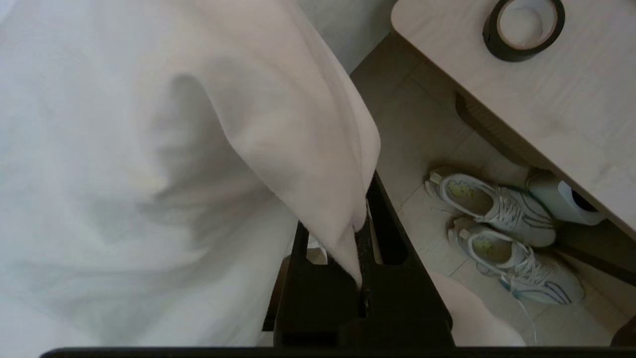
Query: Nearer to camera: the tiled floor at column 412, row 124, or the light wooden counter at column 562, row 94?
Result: light wooden counter
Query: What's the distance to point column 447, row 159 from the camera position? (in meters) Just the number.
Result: 0.860
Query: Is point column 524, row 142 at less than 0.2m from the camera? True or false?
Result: False.
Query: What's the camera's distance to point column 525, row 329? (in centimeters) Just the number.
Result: 87.5
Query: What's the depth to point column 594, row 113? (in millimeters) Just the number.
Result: 301
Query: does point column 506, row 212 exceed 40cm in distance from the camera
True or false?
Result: True.
